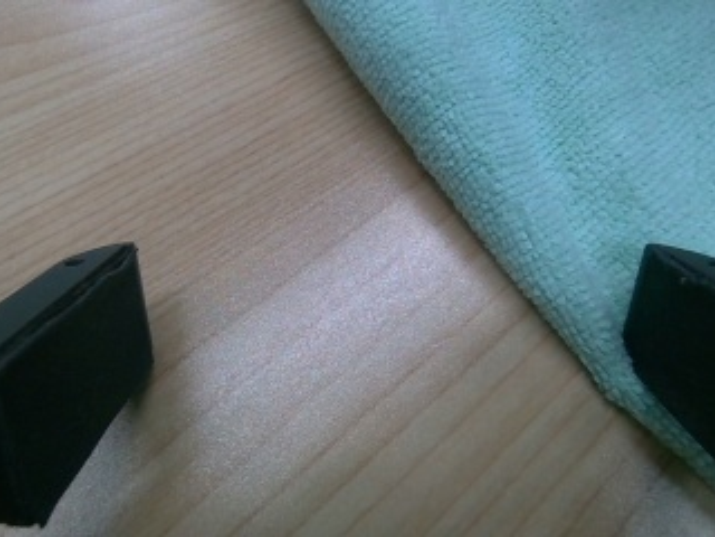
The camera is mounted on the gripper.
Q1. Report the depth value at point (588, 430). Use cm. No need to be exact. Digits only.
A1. 9

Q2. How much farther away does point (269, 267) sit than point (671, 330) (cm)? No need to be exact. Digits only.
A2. 3

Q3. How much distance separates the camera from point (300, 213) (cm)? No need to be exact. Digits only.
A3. 11

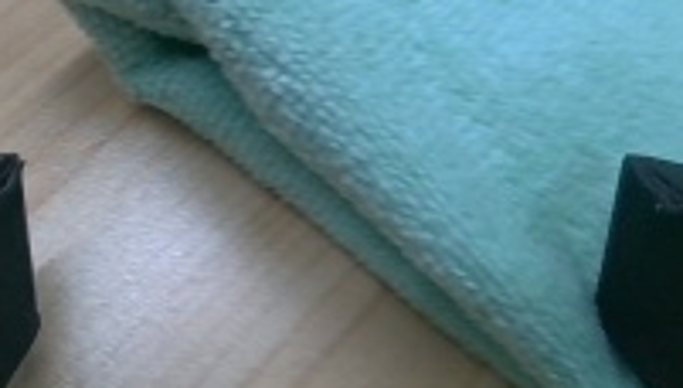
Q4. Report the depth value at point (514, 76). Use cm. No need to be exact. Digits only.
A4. 11

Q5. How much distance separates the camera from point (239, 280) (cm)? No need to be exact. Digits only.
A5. 11

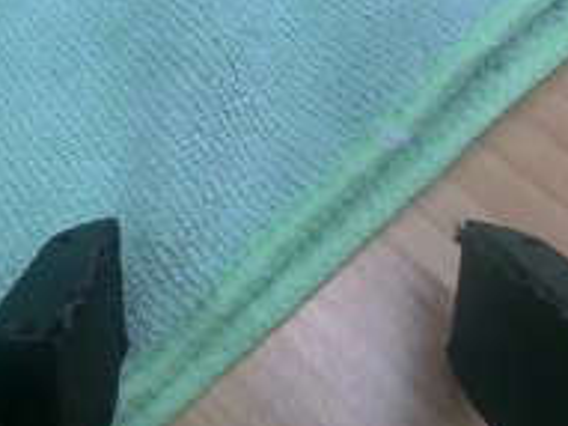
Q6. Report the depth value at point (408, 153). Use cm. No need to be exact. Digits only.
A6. 12

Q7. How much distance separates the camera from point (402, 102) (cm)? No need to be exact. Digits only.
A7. 12

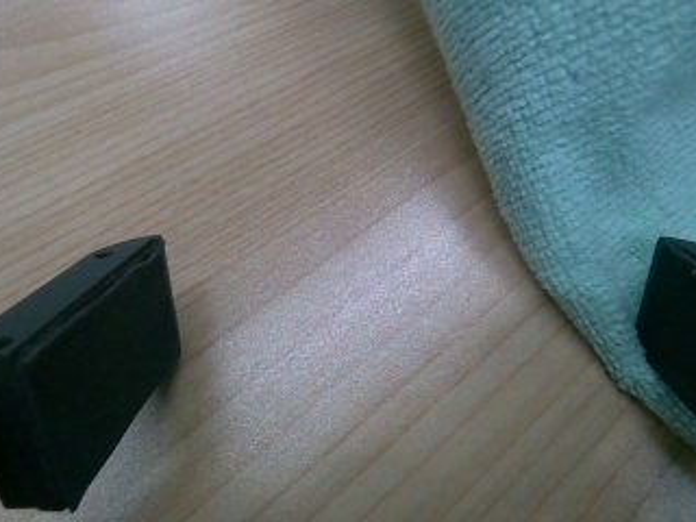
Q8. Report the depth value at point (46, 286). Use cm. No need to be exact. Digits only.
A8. 7

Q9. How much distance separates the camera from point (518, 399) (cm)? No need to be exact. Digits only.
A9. 9

